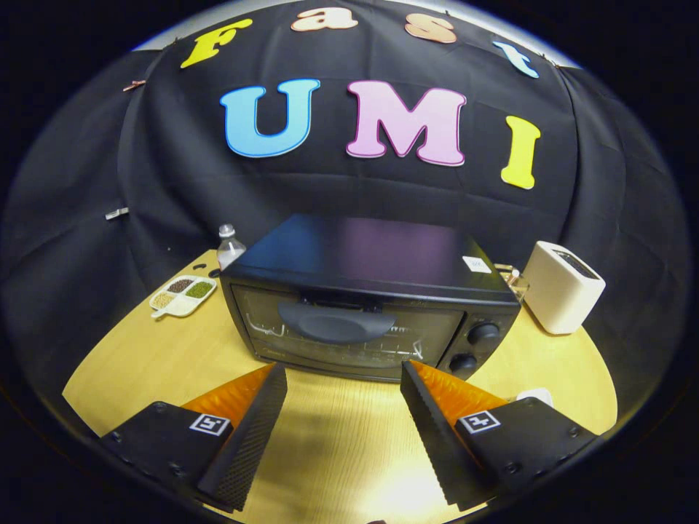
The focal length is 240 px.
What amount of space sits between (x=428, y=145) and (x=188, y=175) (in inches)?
33.12

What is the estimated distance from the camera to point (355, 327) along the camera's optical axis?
0.705ft

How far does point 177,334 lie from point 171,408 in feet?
1.358

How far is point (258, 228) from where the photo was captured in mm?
808

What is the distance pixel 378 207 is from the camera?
0.749 metres

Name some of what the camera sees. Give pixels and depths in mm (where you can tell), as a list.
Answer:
- clear plastic bottle (228, 247)
- pale wooden tabletop (336, 437): 208 mm
- cream-white slot toaster (561, 286)

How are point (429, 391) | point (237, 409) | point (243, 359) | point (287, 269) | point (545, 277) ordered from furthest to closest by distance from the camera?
point (545, 277), point (243, 359), point (287, 269), point (429, 391), point (237, 409)

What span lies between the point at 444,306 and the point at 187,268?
0.685 m

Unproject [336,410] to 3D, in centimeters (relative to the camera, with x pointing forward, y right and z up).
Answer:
(24.5, -1.6, -21.3)

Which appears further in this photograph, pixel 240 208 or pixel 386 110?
pixel 240 208

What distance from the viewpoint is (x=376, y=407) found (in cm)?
24.7

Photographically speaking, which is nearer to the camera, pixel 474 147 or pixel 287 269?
pixel 287 269

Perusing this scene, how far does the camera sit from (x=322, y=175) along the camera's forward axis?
2.337 ft

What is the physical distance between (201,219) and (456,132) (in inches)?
37.81

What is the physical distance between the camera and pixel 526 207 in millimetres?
684

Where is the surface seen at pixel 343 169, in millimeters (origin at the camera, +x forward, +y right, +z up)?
(699, -18, 332)

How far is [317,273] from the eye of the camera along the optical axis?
23.3cm

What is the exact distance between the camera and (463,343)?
0.223 m
